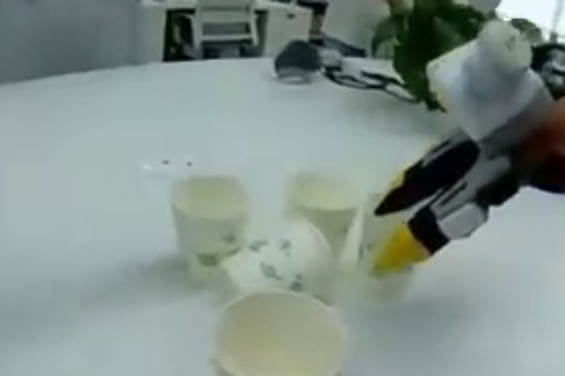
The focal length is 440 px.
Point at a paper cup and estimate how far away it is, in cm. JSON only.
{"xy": [212, 208], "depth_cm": 37.3}
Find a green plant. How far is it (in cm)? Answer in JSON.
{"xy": [432, 23], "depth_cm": 73.8}
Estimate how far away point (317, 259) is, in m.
0.369
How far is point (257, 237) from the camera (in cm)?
47.4
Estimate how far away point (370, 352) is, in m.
0.362
